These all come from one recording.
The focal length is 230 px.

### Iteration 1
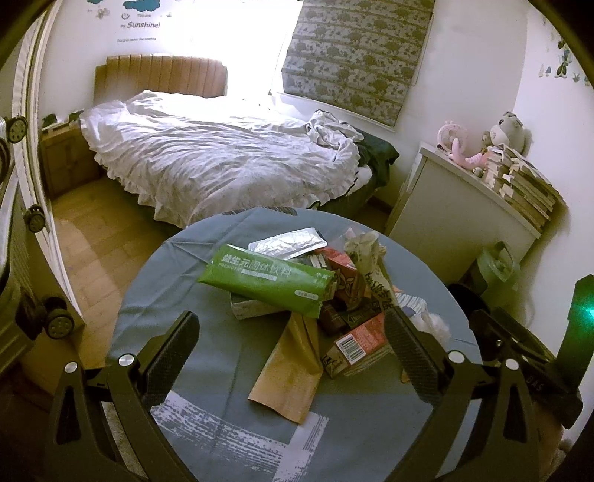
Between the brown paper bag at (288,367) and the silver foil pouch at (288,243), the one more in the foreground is the brown paper bag.

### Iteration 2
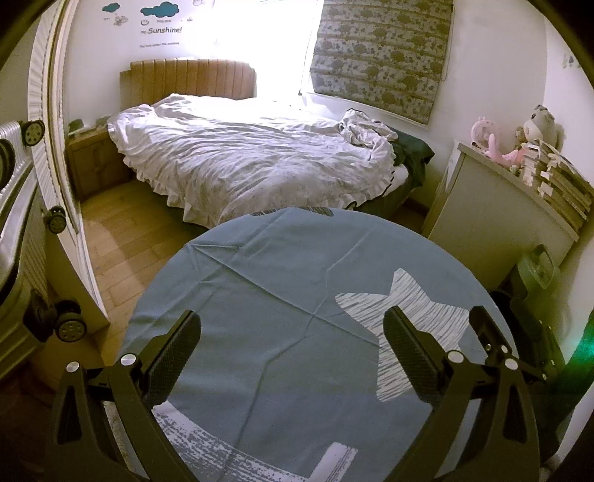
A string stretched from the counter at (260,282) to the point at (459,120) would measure 77.0 inches.
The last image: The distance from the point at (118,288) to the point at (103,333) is 9.4 inches.
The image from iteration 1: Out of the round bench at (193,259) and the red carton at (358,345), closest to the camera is the red carton.
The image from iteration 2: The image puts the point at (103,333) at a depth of 25.6 inches.
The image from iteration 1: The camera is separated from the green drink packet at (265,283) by 9.2 inches.
